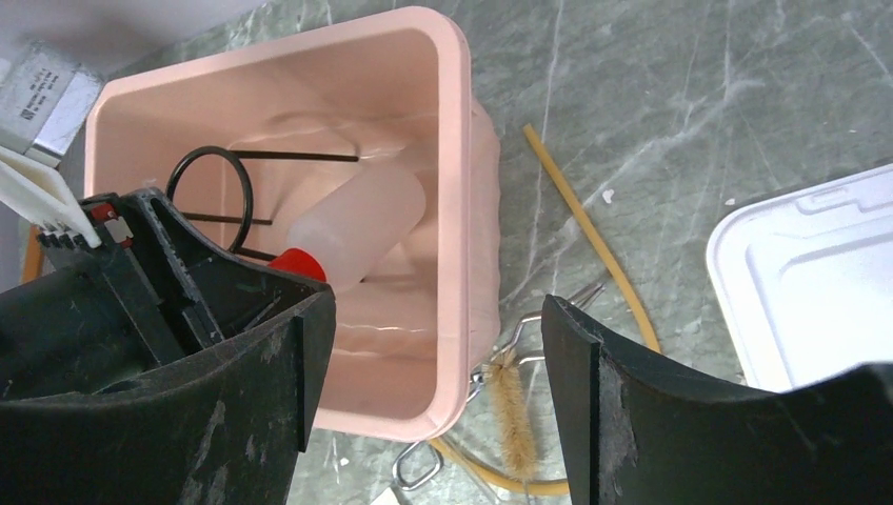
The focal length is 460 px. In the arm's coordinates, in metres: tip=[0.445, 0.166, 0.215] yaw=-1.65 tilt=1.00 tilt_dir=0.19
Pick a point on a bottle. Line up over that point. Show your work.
Bottle: pixel (361, 220)
Spot straight below the gripper: (556, 295)
Error right in the picture ≈ -0.110 m
Error up in the picture ≈ 0.050 m
Picture right, in the arm's axes = (cos(yaw), sin(yaw)) = (cos(-1.65), sin(-1.65)) = (-0.079, -0.997)
Picture up, in the arm's axes = (-sin(yaw), cos(yaw)) = (0.997, -0.079)
Move = error right × picture right + error up × picture up = -0.110 × (-0.079, -0.997) + 0.050 × (0.997, -0.079) = (0.059, 0.106) m
Target = tip + move = (0.445, 0.166) + (0.059, 0.106) = (0.504, 0.272) m
Distance to move = √(0.059² + 0.106²) = 0.121 m
Already lined up (within 0.02 m)? 0.121 ≥ 0.02, so no
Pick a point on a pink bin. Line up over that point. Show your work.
Pink bin: pixel (352, 88)
Spot straight below the gripper: (556, 295)
Error right in the picture ≈ -0.120 m
Error up in the picture ≈ 0.142 m
Picture right, in the arm's axes = (cos(yaw), sin(yaw)) = (cos(-1.65), sin(-1.65)) = (-0.079, -0.997)
Picture up, in the arm's axes = (-sin(yaw), cos(yaw)) = (0.997, -0.079)
Move = error right × picture right + error up × picture up = -0.120 × (-0.079, -0.997) + 0.142 × (0.997, -0.079) = (0.151, 0.108) m
Target = tip + move = (0.445, 0.166) + (0.151, 0.108) = (0.596, 0.274) m
Distance to move = √(0.151² + 0.108²) = 0.186 m
Already lined up (within 0.02 m)? 0.186 ≥ 0.02, so no
